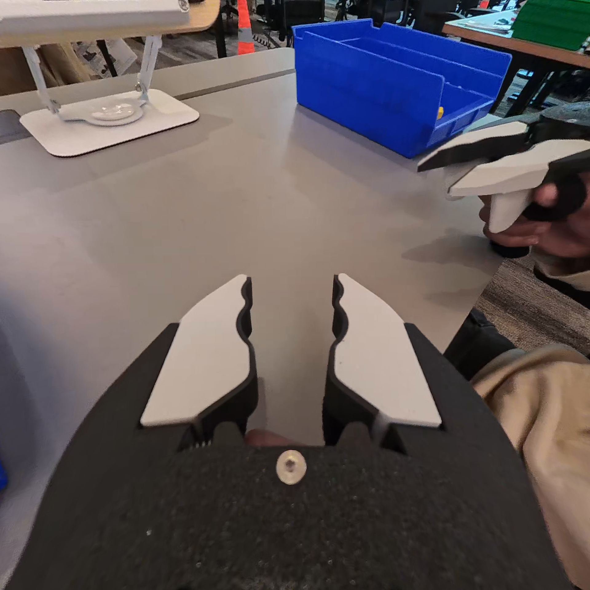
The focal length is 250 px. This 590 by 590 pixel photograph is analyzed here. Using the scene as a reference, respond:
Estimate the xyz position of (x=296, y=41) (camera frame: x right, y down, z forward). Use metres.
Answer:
(0.003, -0.419, 0.409)

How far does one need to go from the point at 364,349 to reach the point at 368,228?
0.236 m

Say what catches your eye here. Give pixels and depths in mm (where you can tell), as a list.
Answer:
- blue divided box (367,86): 367 mm
- grey table (223,207): 292 mm
- yellow cube (440,112)

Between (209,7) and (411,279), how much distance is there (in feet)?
1.462

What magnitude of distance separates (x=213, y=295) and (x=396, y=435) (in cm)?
8.3

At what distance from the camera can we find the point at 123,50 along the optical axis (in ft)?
5.441

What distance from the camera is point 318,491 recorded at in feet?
0.150

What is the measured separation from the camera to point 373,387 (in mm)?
69

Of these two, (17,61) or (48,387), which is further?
(17,61)

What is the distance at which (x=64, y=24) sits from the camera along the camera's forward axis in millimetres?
245

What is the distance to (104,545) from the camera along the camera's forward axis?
0.130 feet

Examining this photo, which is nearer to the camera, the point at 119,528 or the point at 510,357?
the point at 119,528

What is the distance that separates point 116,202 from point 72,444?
0.310 metres

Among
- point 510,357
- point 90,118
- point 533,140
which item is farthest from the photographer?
point 90,118

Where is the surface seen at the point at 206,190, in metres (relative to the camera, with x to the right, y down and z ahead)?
(-0.111, -0.130, 0.308)

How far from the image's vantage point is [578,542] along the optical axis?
18.0cm

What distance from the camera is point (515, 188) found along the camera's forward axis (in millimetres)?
175

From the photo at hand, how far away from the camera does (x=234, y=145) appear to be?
37.7cm
